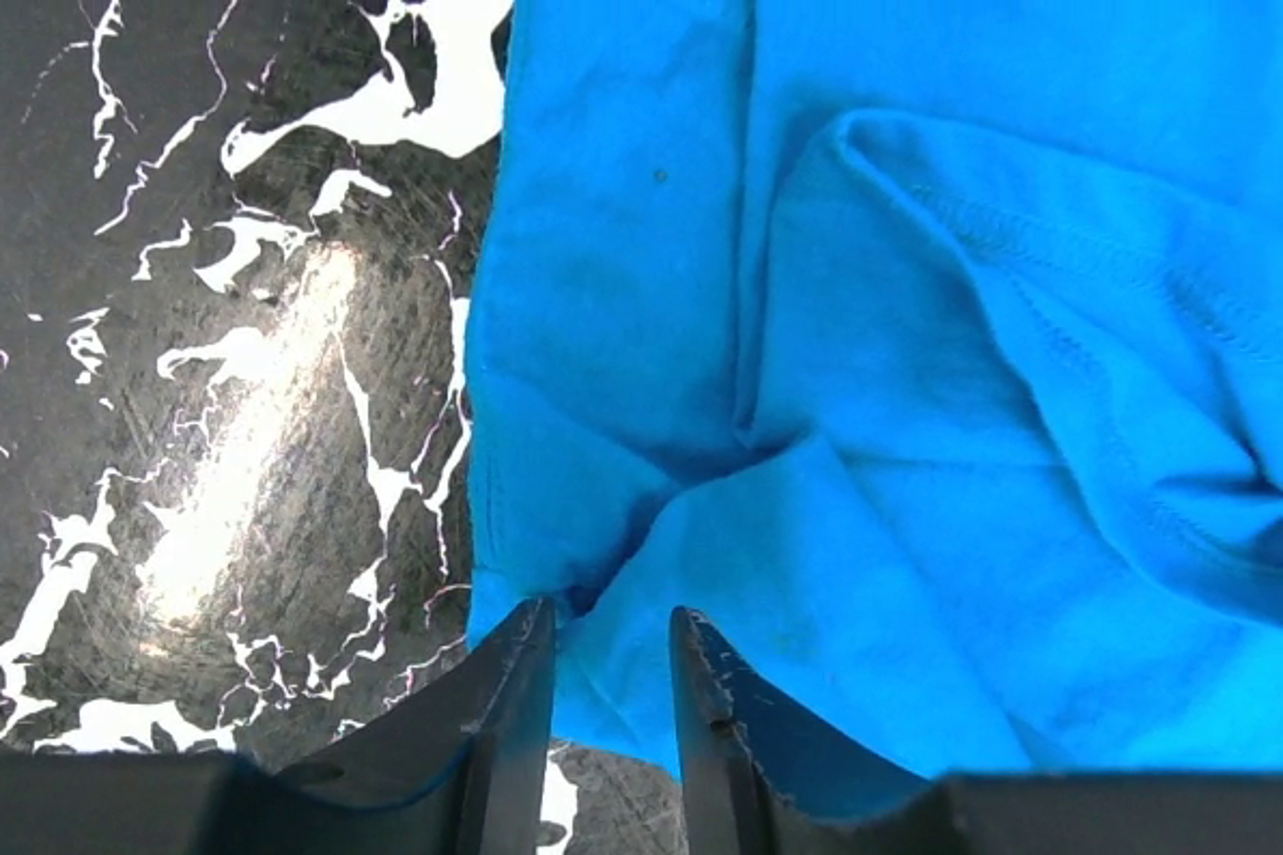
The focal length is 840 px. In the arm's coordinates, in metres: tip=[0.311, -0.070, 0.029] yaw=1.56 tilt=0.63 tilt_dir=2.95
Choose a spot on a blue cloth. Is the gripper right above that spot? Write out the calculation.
Blue cloth: at (890, 321)
Where the gripper would land: (607, 617)
Error right in the image: about 0.049 m
Error up in the image: about 0.056 m
Image right, in the arm's axes = (cos(yaw), sin(yaw)) = (cos(1.56), sin(1.56)) = (0.011, 1.000)
Image up, in the arm's axes = (-sin(yaw), cos(yaw)) = (-1.000, 0.011)
Move = error right * image right + error up * image up = 0.049 * (0.011, 1.000) + 0.056 * (-1.000, 0.011) = (-0.055, 0.050) m
New position = tip + move = (0.311, -0.070) + (-0.055, 0.050) = (0.256, -0.020) m
Distance to move = sqrt((-0.055)^2 + 0.050^2) = 0.074 m
Lined up (within 0.02 m)? 0.074 >= 0.02, so no
